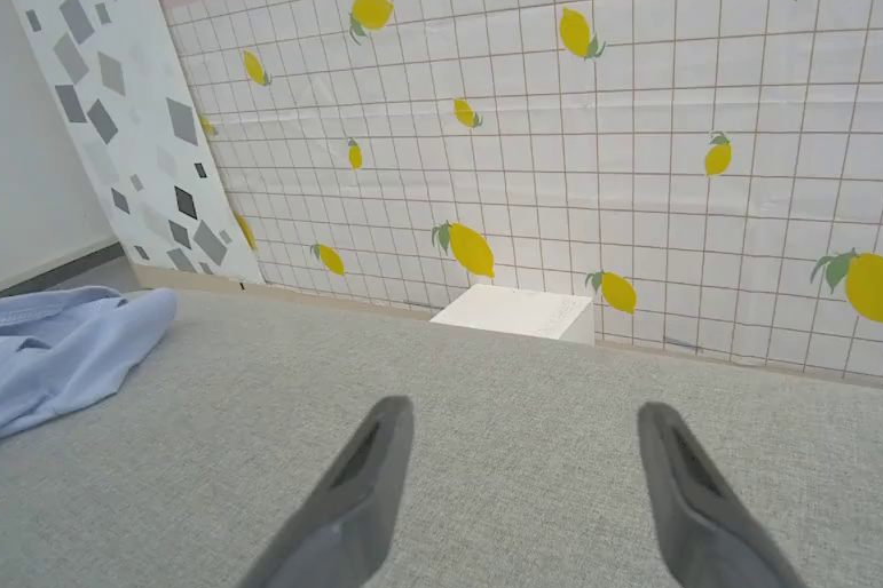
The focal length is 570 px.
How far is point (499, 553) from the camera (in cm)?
20.8
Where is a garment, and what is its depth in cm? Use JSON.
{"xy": [13, 362], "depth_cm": 31.7}
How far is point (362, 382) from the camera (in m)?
0.327
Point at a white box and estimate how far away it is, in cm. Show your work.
Pixel: (496, 307)
Edge pixels: (454, 301), (593, 321)
Size in pixels = √((593 - 454)² + (321 - 301)²) = 140 px
True size ≈ 23.1 cm
Depth = focal length · true size / size in pixels = 570 · 23.1 / 140 = 94.0 cm
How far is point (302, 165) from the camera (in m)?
1.026
